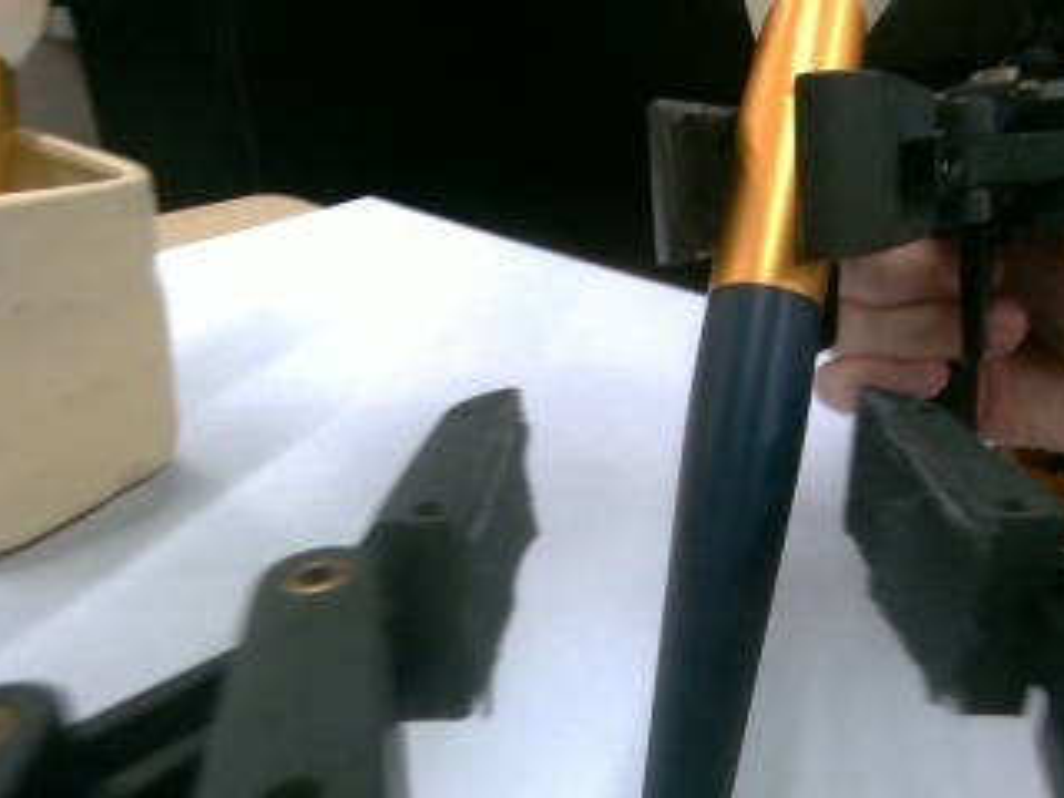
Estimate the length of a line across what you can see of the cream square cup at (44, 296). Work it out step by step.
True size ≈ 12.5 cm
Endpoints: (44, 137), (44, 533)
Apparent size = 533 - 137 = 396 px
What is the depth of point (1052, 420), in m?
0.210
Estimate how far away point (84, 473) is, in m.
0.227
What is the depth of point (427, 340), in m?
0.397
